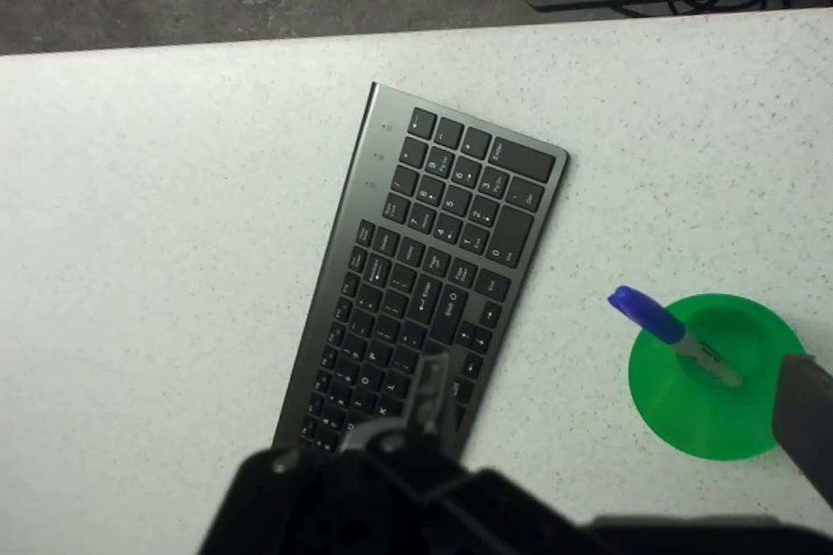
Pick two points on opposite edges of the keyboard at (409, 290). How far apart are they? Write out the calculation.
Physical size ~ 13.9 cm
Edge pixels: (322, 264), (509, 321)
Size in the image = sqrt((509 - 322)**2 + (321 - 264)**2) = 195 px
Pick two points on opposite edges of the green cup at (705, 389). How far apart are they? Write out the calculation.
Physical size ~ 7.8 cm
Edge pixels: (687, 452), (733, 296)
Size in the image = sqrt((733 - 687)**2 + (452 - 296)**2) = 163 px
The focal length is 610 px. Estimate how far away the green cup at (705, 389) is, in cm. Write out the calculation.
Distance = focal length * physical size / size in the image = 610 * 7.8 / 163 = 29.2 cm
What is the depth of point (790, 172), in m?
0.330
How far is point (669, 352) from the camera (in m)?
0.292
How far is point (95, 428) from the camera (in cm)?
56.8
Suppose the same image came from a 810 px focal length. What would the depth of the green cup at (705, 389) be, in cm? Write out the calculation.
Distance = focal length * physical size / size in the image = 810 * 7.8 / 163 = 38.8 cm
